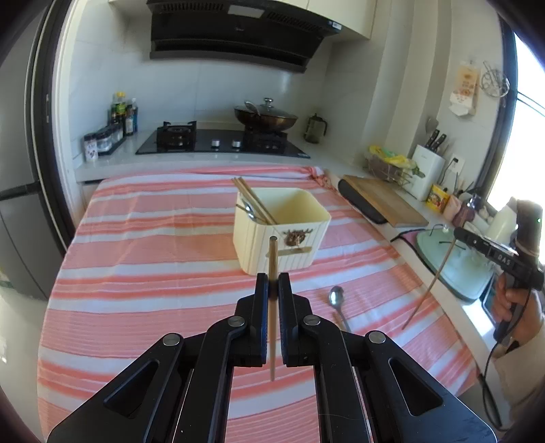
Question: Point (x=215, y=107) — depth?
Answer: ~105.5 cm

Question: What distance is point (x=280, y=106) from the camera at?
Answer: ~116.0 cm

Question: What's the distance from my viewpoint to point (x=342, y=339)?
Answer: ~6.2 cm

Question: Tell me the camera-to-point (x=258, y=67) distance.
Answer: ~97.0 cm

